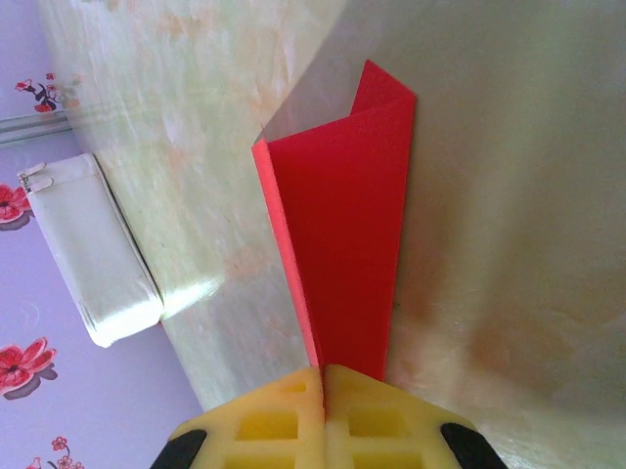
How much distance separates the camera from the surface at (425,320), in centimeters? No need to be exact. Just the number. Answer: 11
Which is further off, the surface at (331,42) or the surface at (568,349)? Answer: surface at (331,42)
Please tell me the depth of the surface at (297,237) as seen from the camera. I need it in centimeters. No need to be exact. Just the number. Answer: 8
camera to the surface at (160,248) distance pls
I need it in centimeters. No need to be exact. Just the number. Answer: 38
